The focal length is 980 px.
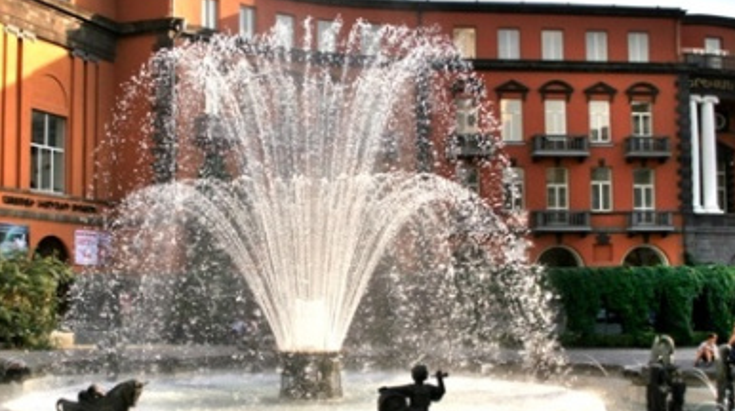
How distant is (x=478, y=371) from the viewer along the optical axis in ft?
70.7

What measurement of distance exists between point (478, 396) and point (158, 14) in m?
25.6

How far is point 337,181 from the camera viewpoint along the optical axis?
16.1 m

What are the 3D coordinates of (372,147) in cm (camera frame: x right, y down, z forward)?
(8, -107, 1816)

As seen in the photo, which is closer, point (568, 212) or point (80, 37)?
point (80, 37)

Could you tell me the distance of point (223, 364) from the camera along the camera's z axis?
2014cm

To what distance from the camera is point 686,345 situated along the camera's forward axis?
3798cm

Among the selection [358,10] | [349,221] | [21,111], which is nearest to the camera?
[349,221]

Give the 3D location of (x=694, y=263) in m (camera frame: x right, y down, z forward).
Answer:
(16.38, 2.95, 50.68)

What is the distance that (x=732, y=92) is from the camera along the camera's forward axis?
178 feet

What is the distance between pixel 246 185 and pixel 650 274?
24.9 m

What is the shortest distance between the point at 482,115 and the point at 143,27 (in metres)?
20.1

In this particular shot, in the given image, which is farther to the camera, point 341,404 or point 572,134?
point 572,134

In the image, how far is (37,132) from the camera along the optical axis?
32.8 meters

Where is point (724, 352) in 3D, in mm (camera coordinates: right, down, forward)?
(4485, 1865, 12680)

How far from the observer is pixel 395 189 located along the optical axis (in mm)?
18194

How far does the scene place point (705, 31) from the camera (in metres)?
56.0

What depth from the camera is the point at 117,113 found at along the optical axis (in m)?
36.1

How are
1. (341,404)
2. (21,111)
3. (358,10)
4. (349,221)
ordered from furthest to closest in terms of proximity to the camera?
1. (358,10)
2. (21,111)
3. (349,221)
4. (341,404)

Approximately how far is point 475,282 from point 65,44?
54.0ft

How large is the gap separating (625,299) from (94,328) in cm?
1986

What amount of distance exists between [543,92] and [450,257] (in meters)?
19.1

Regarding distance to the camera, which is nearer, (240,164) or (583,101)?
(240,164)
